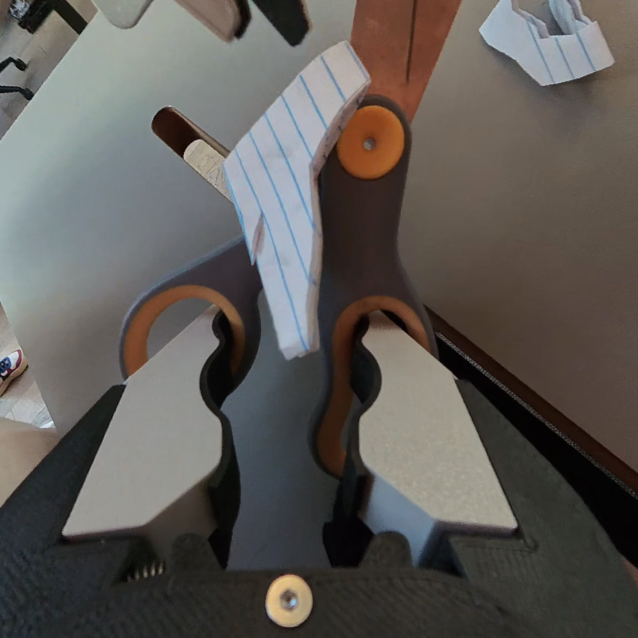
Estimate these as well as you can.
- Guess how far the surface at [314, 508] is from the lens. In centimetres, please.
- around 14.6 centimetres
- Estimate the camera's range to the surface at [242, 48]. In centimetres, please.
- around 23.5 centimetres
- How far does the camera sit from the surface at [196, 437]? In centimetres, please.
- around 7.6 centimetres
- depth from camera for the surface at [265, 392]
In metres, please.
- around 0.167 metres
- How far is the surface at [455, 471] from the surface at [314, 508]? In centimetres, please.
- around 9.1 centimetres
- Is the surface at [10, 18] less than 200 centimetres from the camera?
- no
